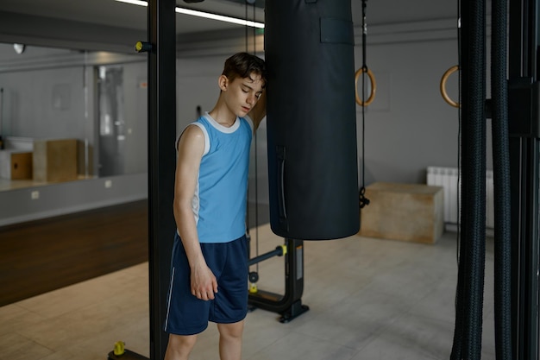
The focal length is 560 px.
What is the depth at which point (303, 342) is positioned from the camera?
3326mm

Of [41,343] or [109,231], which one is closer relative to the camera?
[41,343]

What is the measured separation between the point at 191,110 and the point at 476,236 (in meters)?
7.91

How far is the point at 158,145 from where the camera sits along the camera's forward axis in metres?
2.44

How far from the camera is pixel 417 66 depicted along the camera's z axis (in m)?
6.80

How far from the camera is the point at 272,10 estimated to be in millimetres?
1781

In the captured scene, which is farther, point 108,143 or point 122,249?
point 108,143

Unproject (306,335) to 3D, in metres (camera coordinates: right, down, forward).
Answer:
(0.23, 0.96, 3.43)

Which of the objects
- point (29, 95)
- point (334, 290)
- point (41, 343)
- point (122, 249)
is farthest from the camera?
point (29, 95)

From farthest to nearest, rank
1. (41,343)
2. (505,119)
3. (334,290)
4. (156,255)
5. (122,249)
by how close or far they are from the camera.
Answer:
(122,249) → (334,290) → (41,343) → (156,255) → (505,119)

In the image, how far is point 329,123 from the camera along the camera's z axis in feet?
5.69

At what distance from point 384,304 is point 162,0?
2652 mm

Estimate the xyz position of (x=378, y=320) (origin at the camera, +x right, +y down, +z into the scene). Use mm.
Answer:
(716, 930, 3672)

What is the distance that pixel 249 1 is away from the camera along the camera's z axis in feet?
12.1

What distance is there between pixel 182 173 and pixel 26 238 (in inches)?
197

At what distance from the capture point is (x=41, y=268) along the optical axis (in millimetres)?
5012

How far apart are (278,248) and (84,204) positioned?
5167 millimetres

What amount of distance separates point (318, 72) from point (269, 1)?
0.30 m

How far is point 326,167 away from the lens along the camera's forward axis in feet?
5.72

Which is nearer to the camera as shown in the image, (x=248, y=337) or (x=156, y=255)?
(x=156, y=255)

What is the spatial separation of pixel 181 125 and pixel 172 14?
7184 millimetres

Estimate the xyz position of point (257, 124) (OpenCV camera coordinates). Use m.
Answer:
(-0.05, -0.22, 2.17)

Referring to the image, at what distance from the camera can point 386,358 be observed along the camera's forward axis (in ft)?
10.2
